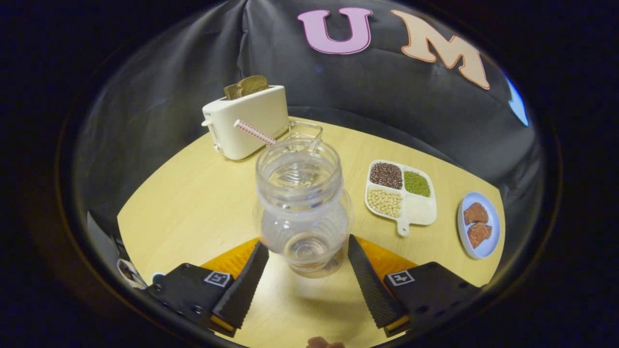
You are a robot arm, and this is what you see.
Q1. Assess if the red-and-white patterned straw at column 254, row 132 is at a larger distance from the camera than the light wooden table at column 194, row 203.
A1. no

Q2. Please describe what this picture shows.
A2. A wide-angle view shows a two-jawed gripper around a transparent container on a light wooden table, with a white toaster, a divided dish of beans or grains, and a pale oval dish of brown food nearby, in front of a dark curtain bearing large colourful letters.

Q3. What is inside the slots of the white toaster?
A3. Brown pieces resembling slices of bread are in the slots of the toaster.

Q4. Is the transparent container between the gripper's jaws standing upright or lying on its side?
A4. The transparent container is standing upright.

